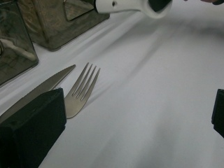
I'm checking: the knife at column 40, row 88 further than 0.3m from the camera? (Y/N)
N
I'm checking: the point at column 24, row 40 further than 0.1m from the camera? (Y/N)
Y
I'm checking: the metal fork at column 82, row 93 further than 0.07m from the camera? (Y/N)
Y
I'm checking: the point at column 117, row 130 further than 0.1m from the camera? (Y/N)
Y
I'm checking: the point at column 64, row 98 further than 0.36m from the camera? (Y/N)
N
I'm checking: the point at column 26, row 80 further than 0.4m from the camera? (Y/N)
N
